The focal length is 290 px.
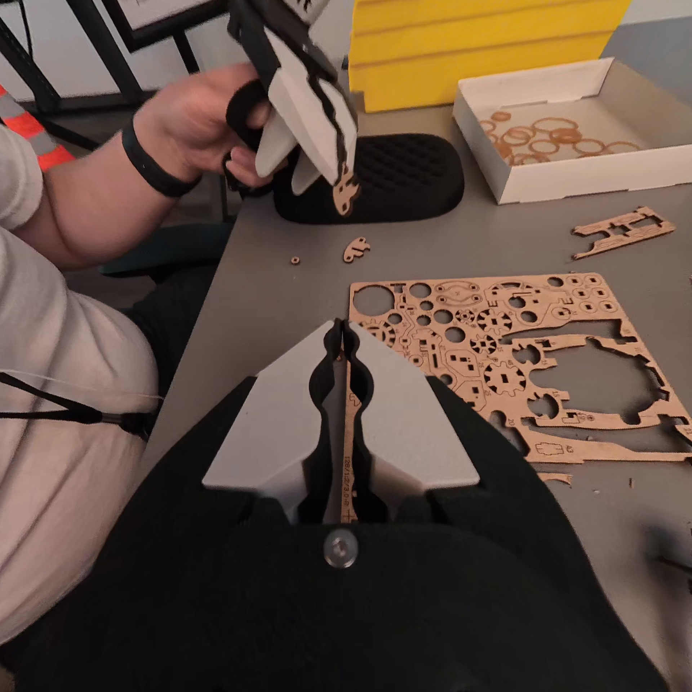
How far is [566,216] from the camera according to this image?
0.247 m

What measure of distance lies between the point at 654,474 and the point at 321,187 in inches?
12.00

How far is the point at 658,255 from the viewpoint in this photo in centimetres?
21.6

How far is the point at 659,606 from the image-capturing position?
4.77 inches

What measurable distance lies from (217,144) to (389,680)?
31.0 cm

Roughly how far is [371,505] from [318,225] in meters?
0.237

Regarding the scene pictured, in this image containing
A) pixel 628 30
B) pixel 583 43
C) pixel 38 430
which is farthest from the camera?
pixel 628 30

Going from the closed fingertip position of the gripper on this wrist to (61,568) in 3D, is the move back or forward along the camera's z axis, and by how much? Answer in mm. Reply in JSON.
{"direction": "forward", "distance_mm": 71}

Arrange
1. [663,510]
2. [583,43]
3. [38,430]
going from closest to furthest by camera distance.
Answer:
[663,510], [38,430], [583,43]

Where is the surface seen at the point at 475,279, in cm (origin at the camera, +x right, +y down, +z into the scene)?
(9.7, -5.0, 21.8)

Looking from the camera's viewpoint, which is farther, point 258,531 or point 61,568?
point 61,568

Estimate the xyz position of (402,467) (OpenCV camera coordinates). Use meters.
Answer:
(0.013, 0.028, 0.067)

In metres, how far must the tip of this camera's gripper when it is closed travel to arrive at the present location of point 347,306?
0.070

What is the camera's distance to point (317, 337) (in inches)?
4.58

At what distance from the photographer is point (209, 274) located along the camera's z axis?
1.409ft

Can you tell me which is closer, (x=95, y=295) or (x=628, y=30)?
(x=628, y=30)

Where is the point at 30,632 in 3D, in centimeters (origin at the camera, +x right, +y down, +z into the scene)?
(-26.9, 24.4, 24.8)

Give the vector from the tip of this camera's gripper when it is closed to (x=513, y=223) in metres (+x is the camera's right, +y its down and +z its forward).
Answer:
(0.145, -0.091, 0.096)

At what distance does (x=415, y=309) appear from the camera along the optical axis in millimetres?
209

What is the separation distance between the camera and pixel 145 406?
29.2 centimetres

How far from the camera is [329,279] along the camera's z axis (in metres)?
0.238

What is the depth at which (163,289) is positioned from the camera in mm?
424

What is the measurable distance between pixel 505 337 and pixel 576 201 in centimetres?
16.7

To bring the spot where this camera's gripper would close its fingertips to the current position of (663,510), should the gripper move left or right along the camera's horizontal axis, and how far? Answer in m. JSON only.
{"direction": "right", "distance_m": 0.152}

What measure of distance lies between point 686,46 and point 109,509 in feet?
2.835

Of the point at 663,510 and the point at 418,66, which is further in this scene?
the point at 418,66

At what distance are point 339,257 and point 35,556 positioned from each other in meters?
0.316
